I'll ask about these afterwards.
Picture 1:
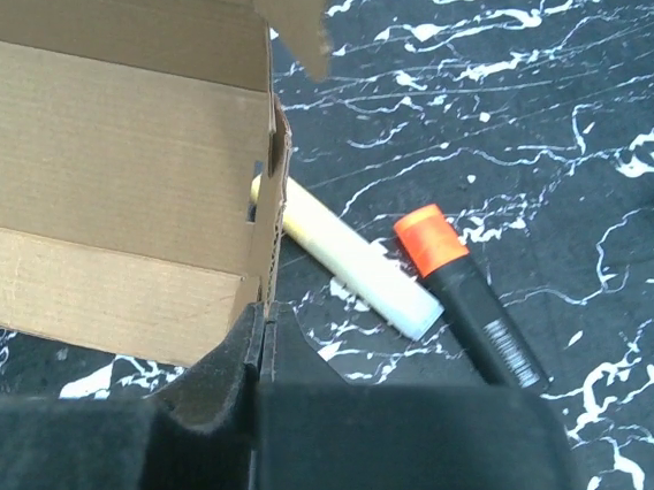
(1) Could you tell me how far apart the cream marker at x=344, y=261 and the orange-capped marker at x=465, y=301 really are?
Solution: 61 mm
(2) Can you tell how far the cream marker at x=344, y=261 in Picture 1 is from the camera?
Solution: 251 mm
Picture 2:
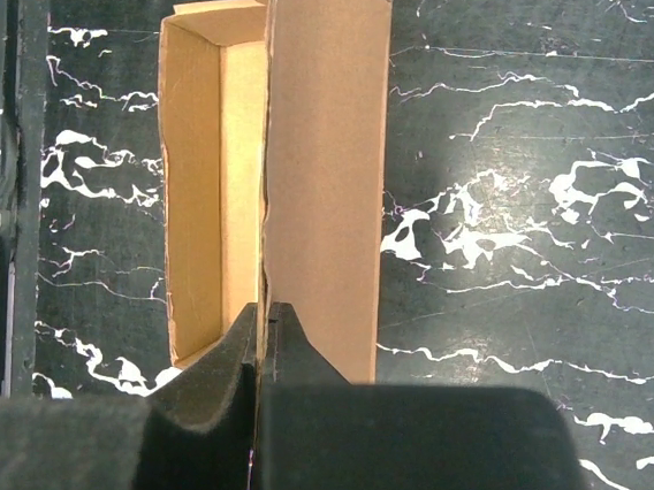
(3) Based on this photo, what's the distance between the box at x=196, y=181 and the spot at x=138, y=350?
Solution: 128 mm
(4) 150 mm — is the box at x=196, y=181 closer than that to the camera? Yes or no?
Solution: No
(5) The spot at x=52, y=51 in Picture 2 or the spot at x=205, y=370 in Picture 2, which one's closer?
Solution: The spot at x=205, y=370 in Picture 2
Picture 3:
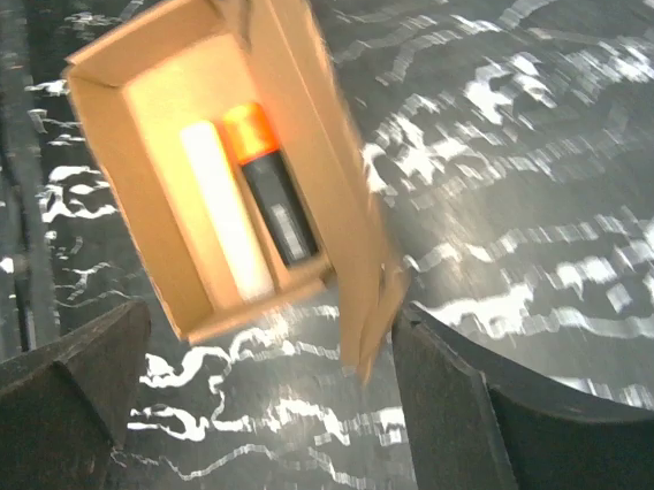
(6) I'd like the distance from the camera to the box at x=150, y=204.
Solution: 320 mm
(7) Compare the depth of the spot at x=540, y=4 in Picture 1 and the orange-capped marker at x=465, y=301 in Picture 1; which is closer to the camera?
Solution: The orange-capped marker at x=465, y=301 in Picture 1
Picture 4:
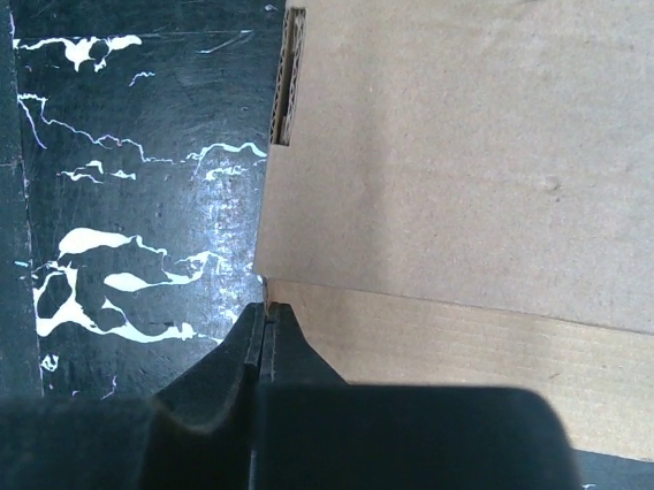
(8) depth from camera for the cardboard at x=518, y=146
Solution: 110 mm
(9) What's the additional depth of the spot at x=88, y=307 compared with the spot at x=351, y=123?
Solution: 62 mm
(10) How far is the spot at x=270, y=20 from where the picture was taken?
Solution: 159 mm
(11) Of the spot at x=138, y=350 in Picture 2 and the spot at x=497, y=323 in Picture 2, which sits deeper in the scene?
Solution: The spot at x=138, y=350 in Picture 2
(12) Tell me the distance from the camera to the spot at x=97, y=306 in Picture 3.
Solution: 353 mm
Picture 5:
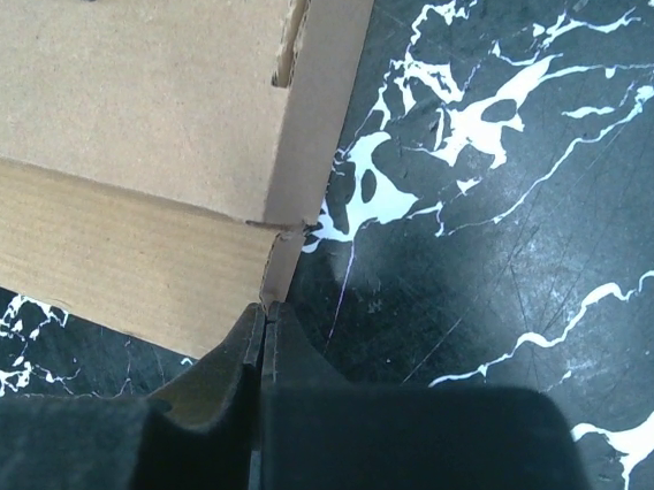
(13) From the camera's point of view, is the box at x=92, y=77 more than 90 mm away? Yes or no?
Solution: Yes
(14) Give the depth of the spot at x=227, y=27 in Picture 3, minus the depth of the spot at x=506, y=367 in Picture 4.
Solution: 164 mm
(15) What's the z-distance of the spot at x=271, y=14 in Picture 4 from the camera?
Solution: 159 mm
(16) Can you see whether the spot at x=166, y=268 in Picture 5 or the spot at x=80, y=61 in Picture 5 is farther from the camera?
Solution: The spot at x=166, y=268 in Picture 5
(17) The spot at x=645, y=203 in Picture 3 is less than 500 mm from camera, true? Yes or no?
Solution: Yes
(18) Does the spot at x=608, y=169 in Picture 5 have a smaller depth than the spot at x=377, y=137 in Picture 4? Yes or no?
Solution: No
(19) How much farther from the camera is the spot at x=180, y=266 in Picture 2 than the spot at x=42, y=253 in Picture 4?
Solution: 90 mm
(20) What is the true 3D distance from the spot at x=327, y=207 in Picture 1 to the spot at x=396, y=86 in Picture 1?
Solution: 102 mm
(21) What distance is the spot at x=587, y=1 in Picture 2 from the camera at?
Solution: 244 mm
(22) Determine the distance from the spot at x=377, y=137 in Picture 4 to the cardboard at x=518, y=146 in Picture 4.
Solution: 30 mm
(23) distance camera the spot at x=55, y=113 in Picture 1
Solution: 195 mm
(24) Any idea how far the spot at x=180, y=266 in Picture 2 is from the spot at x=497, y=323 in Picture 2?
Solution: 170 mm
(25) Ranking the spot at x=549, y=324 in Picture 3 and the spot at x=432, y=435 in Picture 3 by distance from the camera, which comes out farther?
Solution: The spot at x=549, y=324 in Picture 3
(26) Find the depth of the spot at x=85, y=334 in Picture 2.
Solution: 325 mm
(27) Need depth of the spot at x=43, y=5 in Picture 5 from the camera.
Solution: 118 mm
